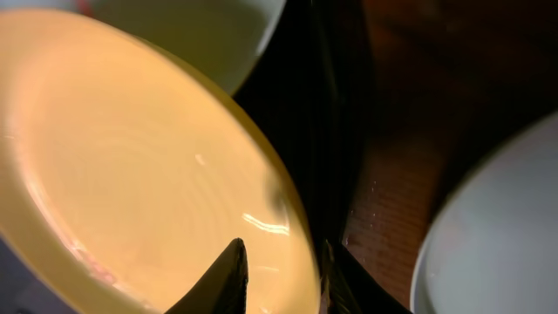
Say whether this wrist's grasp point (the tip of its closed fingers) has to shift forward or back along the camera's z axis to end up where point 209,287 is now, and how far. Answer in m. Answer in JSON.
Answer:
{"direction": "back", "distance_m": 0.031}

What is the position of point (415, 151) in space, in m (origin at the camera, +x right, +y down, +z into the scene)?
(0.064, -0.002, 0.130)

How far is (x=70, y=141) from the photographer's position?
0.149 m

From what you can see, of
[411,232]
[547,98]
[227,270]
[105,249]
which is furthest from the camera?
[105,249]

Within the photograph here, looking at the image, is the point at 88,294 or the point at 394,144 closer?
the point at 394,144

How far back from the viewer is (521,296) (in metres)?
0.133

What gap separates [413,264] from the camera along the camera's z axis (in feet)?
0.472

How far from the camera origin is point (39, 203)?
0.545ft

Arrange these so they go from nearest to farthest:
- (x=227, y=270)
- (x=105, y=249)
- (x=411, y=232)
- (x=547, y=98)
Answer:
(x=227, y=270), (x=547, y=98), (x=411, y=232), (x=105, y=249)

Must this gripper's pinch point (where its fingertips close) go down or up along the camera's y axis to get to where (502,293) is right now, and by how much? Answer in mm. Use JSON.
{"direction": "down", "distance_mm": 31}

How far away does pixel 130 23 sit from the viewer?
0.141 meters

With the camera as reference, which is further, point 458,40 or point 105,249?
point 105,249

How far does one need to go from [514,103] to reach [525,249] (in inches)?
2.64

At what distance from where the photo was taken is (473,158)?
0.409ft

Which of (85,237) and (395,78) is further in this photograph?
(85,237)

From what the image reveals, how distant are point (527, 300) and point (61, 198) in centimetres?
25.1

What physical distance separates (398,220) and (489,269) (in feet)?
0.156

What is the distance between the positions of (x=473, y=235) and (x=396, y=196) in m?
0.039

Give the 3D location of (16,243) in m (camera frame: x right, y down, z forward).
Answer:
(-0.151, 0.051, 0.162)

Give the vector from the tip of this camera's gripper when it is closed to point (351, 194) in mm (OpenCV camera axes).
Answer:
(38, -15, 47)

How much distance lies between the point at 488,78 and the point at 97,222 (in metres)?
0.212

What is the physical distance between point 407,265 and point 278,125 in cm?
9.8

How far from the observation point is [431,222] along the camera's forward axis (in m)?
0.136

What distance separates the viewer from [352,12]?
0.398 feet

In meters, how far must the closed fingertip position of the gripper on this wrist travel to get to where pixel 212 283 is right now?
0.034

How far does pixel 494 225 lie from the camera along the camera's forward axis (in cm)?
12.9

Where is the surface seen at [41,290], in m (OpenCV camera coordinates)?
(-0.179, 0.102, 0.214)
